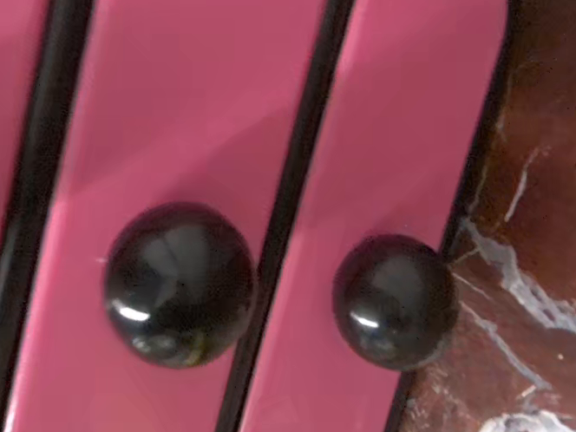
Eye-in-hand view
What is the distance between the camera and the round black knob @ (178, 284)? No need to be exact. 11 cm
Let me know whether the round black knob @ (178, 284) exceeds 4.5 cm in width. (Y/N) N
